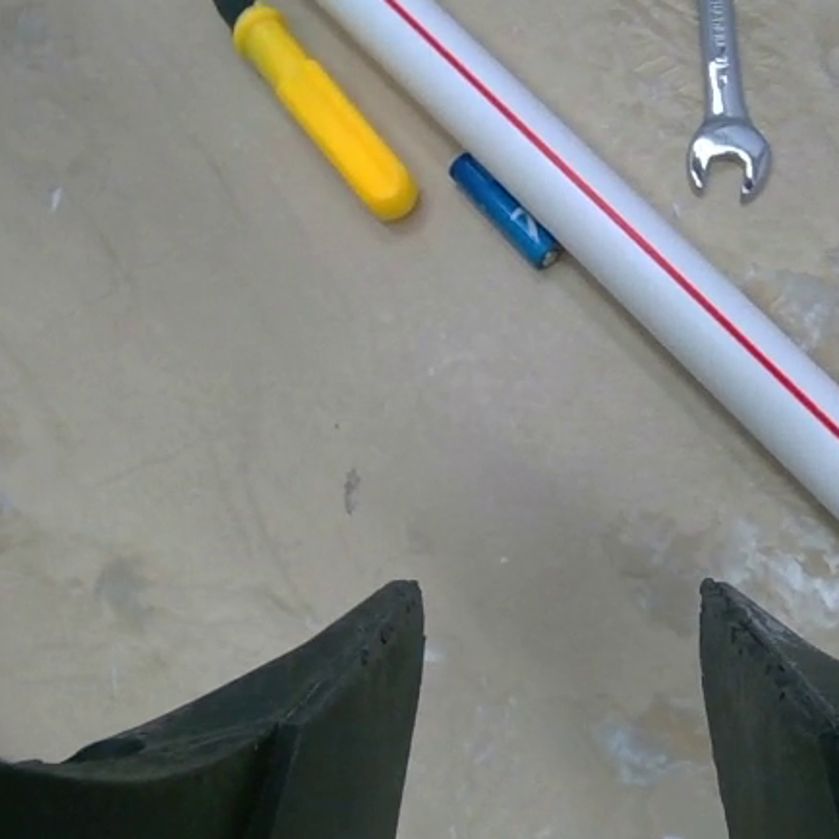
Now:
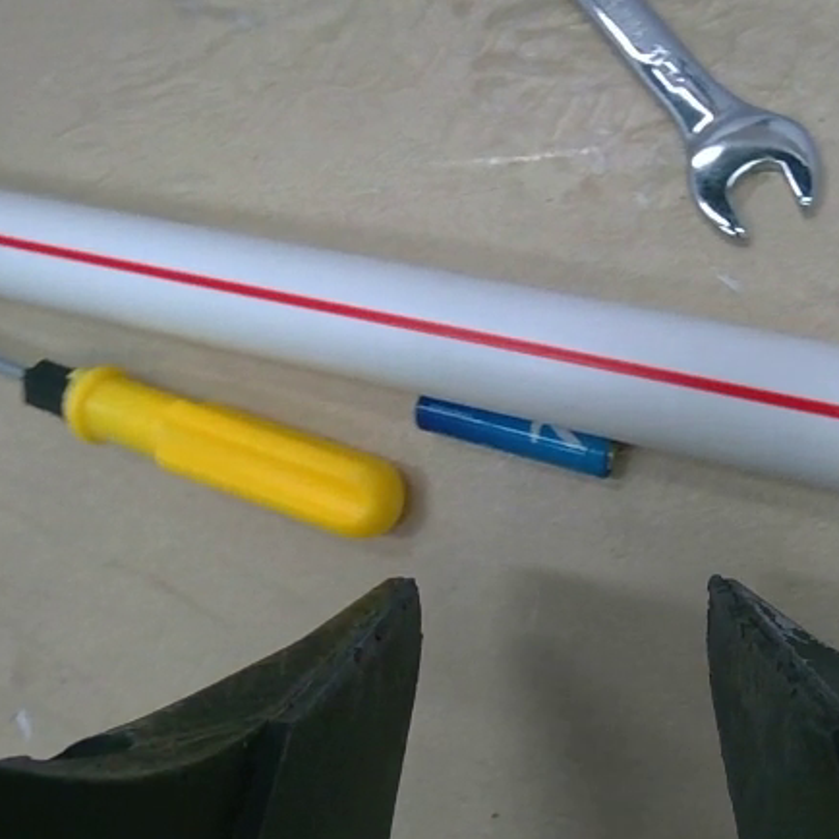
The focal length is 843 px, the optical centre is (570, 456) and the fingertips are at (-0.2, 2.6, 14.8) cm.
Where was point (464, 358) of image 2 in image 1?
[515, 146]
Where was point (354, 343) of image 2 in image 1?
[451, 93]
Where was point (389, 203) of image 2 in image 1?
[517, 40]
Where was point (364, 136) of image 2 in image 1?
out of view
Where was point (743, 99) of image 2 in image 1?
[750, 119]
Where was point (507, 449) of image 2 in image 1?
[492, 216]
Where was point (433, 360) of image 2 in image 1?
[494, 135]
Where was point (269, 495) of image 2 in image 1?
[336, 150]
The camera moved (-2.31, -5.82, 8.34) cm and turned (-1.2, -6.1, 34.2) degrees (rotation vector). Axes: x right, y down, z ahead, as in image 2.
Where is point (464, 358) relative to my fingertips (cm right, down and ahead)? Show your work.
Same point in image 1: (515, 146)
Lens distortion: small
With the camera's turn undone = (515, 146) rotated by (1.2, 6.1, -34.2) degrees = (431, 189)
Disparity in y = 189 - 358 = -169 px
Pixels from centre = 189 - 456 = -267 px
Depth = (focal length * move down - pixels from centre * move ahead) / disparity = (843 * (-5.82) - (-267) * 8.34) / (-169) = (-4906.26 - (-2226.78)) / (-169) = -2679.48 / (-169) = 15.9 cm
Right of the camera = (x - centre x) * depth / focal length = (464 - 570) * 15.9 / 843 = -2.0 cm
Down from the camera = (y - centre y) * depth / focal length = (358 - 456) * 15.9 / 843 = -1.8 cm
From the fingertips = (right, down, depth) - fingertips = (-2.0, -1.8, 15.9) - (-0.2, 2.6, 14.8) = (-1.8, -4.4, 1.1) cm
Would the fingertips close on that exact spot? no
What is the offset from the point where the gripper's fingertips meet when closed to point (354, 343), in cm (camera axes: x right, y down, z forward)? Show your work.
Same point in image 1: (451, 93)
Lens distortion: small
With the camera's turn undone = (451, 93) rotated by (1.2, 6.1, -34.2) degrees = (351, 184)
Disparity in y = 184 - 343 = -159 px
Pixels from centre = 184 - 456 = -272 px
Depth = (focal length * move down - pixels from centre * move ahead) / disparity = (843 * (-5.82) - (-272) * 8.34) / (-159) = (-4906.26 - (-2268.48)) / (-159) = -2637.78 / (-159) = 16.6 cm
Right of the camera = (x - centre x) * depth / focal length = (354 - 570) * 16.6 / 843 = -4.3 cm
Down from the camera = (y - centre y) * depth / focal length = (343 - 456) * 16.6 / 843 = -2.2 cm
From the fingertips = (right, down, depth) - fingertips = (-4.3, -2.2, 16.6) - (-0.2, 2.6, 14.8) = (-4.1, -4.8, 1.8) cm
Would the fingertips close on that exact spot? no
